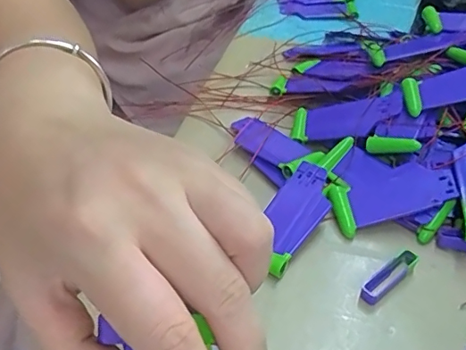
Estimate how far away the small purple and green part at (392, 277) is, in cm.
31.5
